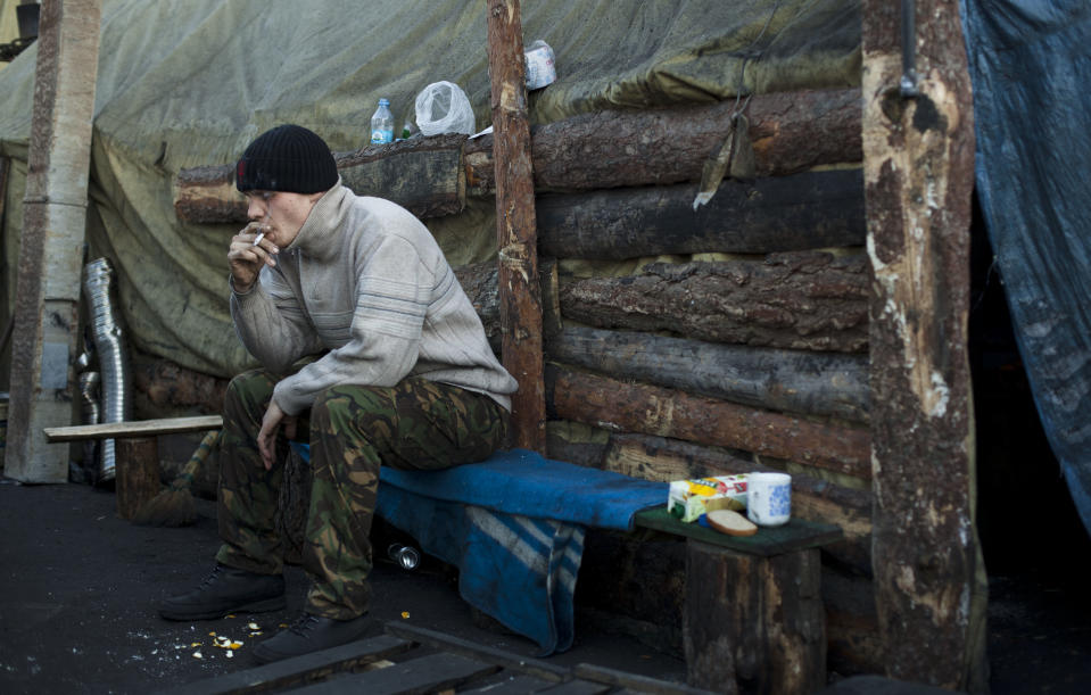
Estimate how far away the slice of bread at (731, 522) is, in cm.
285.5
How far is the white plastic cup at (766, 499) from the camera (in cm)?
290.0
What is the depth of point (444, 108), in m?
4.734
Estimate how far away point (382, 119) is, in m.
5.102
